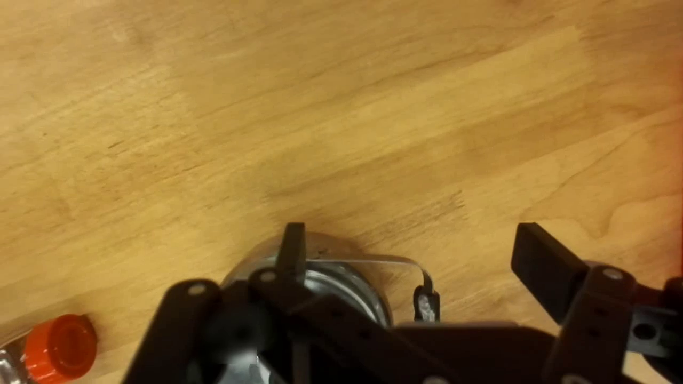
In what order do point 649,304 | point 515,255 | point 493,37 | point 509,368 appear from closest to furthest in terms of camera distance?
1. point 509,368
2. point 649,304
3. point 515,255
4. point 493,37

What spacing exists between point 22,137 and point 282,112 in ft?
0.580

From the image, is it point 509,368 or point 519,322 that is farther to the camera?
point 519,322

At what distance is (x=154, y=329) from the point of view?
0.299 feet

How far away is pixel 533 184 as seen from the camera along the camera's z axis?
0.274 m

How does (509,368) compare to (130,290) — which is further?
(130,290)

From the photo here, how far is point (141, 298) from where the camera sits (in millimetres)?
277

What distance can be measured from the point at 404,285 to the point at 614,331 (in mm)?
197

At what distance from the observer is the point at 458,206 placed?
27.4cm

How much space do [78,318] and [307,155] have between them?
0.192m

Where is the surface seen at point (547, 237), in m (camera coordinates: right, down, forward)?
(0.074, 0.016, 0.142)

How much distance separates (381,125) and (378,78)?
0.031m

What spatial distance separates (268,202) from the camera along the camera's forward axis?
0.890ft

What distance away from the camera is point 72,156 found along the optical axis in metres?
0.267

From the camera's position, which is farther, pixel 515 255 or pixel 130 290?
pixel 130 290

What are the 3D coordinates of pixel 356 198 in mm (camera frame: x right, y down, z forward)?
(9, 3, 272)

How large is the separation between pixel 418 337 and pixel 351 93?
0.668 feet

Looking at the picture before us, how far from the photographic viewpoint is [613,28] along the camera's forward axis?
0.261 meters

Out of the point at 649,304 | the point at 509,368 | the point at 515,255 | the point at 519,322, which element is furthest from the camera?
the point at 519,322

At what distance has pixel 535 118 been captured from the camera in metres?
0.269

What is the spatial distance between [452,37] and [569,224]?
15.4 cm

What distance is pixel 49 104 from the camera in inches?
10.34

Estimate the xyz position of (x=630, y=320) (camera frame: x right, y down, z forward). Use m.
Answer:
(0.066, 0.029, 0.089)
